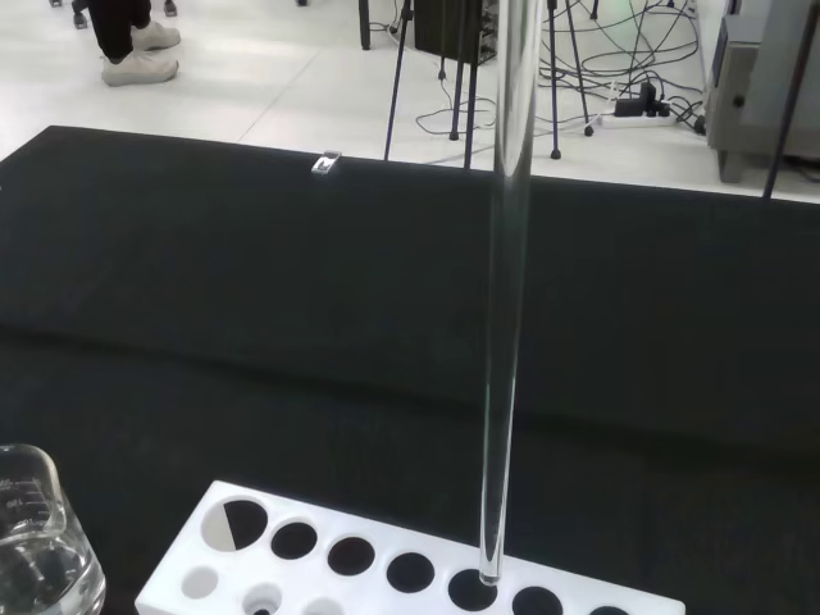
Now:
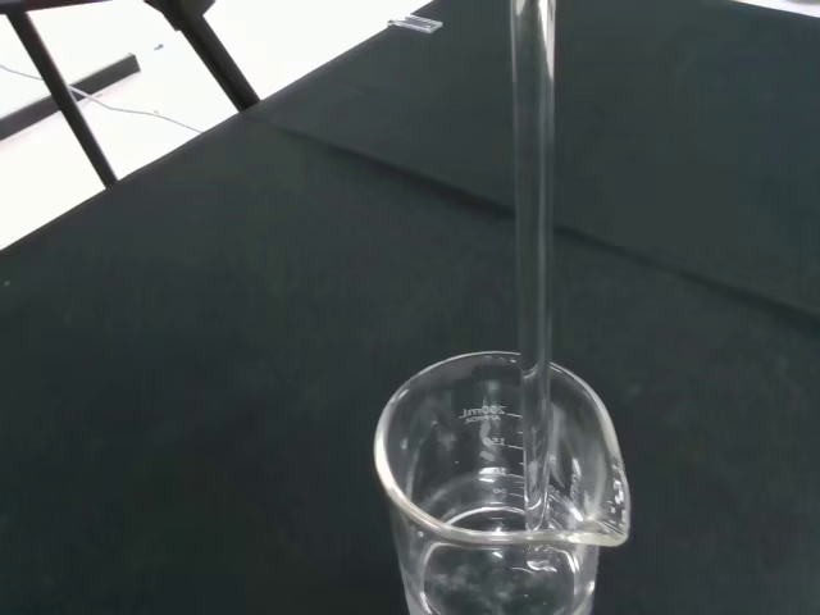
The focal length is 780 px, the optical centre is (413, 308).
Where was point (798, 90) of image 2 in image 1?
[270, 210]
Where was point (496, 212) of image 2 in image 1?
[46, 340]
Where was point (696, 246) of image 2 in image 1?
[191, 337]
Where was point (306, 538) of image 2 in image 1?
out of view
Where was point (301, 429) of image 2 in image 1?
out of view
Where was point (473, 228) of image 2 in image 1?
[27, 357]
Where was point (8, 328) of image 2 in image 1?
out of view
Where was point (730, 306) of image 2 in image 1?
[210, 374]
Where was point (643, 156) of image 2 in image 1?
[160, 277]
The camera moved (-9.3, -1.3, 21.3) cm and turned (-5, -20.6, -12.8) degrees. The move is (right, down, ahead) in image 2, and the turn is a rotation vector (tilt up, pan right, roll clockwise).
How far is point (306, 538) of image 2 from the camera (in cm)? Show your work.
Same point in image 1: out of view, so can't triangulate
Depth ≈ 30.9 cm
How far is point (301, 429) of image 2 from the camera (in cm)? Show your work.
Same point in image 1: out of view, so can't triangulate
Depth ≈ 34.9 cm
